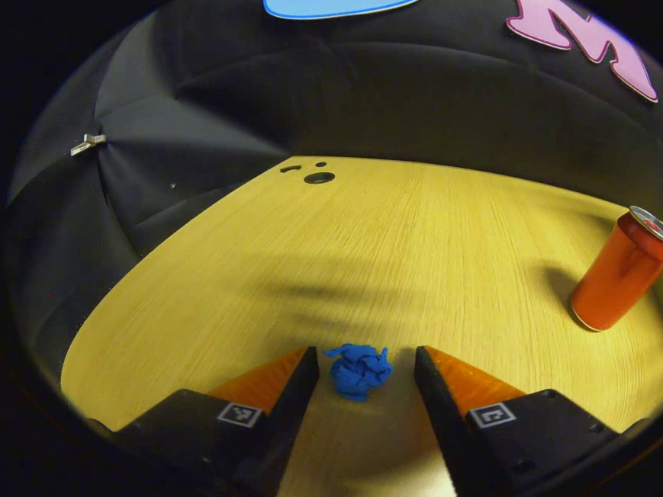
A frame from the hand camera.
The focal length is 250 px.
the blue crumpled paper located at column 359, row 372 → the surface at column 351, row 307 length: 0.07 m.
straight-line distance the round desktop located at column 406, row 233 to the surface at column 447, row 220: 0.06 m.
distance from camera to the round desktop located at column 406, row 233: 0.26 m.
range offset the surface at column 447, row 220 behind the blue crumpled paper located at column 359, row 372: 0.15 m.
